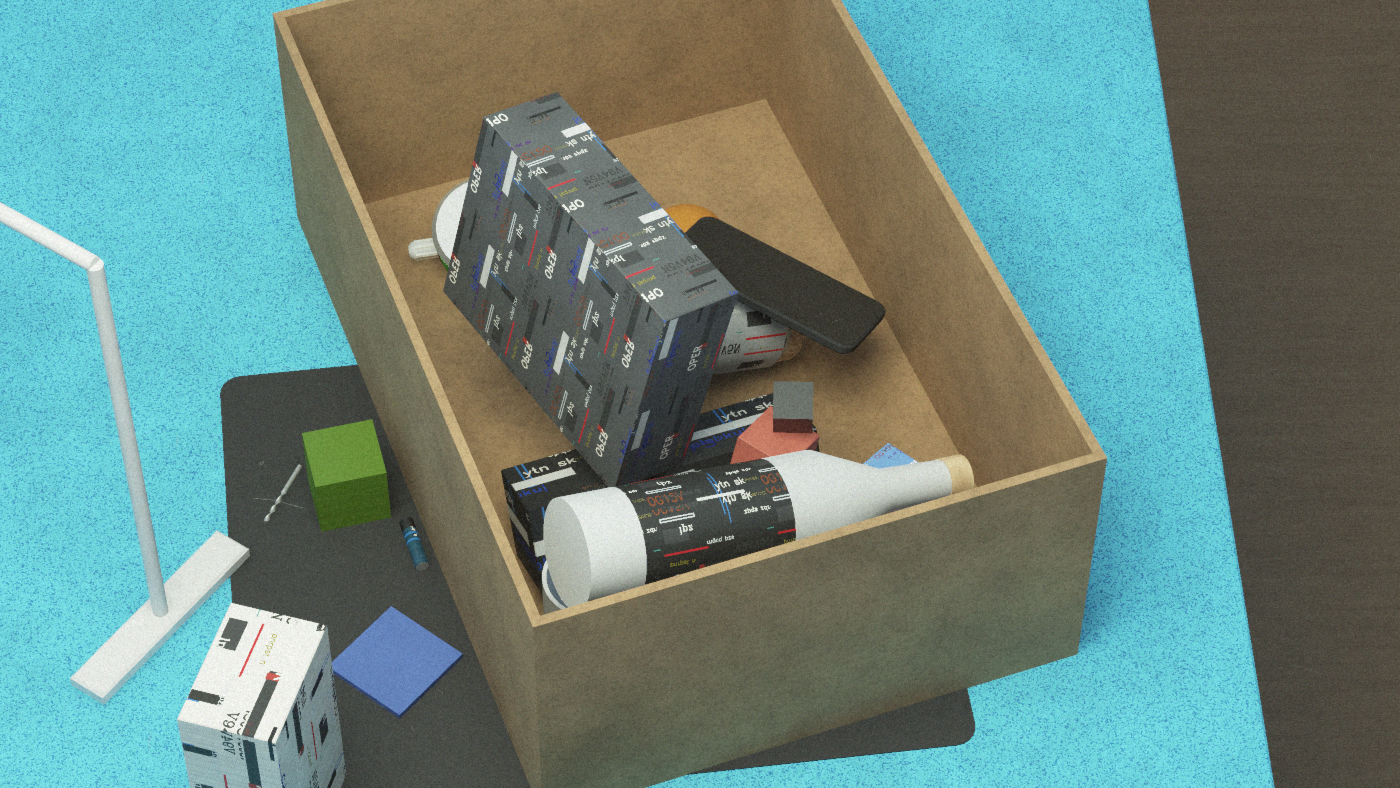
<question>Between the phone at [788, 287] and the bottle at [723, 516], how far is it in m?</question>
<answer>0.32</answer>
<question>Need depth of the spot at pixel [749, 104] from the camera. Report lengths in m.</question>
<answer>2.79</answer>
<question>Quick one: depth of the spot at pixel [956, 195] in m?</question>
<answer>2.73</answer>
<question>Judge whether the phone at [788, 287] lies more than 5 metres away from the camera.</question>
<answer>Nope</answer>
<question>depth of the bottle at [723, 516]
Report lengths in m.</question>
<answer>2.26</answer>
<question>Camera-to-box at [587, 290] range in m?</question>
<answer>2.33</answer>
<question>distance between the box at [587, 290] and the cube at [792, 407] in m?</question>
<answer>0.17</answer>
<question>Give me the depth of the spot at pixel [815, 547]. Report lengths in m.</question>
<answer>2.22</answer>
